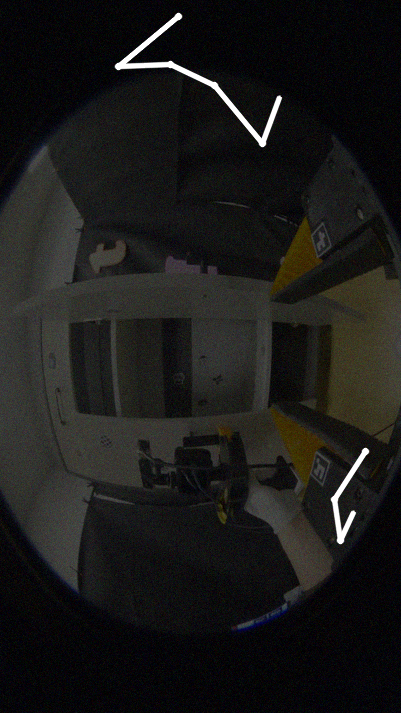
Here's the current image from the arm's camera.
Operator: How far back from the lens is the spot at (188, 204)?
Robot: 0.635 metres
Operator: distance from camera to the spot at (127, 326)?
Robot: 0.470 metres
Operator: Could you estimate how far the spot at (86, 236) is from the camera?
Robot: 0.590 metres
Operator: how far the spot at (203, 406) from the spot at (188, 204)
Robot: 0.858 metres
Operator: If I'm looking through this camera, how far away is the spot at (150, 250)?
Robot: 0.646 metres
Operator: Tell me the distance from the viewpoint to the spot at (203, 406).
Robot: 0.669 metres
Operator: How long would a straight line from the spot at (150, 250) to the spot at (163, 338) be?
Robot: 0.374 metres
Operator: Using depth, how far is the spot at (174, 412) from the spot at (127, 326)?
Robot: 0.359 metres
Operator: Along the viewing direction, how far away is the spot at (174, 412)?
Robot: 0.657 metres
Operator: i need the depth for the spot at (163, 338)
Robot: 0.616 metres
